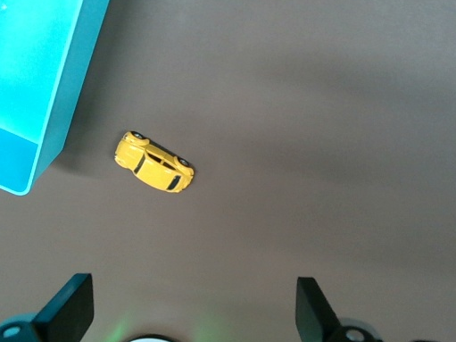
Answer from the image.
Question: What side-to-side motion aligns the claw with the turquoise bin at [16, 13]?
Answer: Left: 22cm.

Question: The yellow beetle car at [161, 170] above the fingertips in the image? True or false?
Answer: True.

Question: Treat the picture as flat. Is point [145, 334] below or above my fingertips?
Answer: Below.

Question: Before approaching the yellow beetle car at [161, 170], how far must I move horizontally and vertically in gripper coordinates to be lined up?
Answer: Left: 6cm; up: 3cm.

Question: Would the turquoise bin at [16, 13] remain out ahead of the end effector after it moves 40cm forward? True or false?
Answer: False.

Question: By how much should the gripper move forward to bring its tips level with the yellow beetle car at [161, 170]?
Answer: ~28cm.

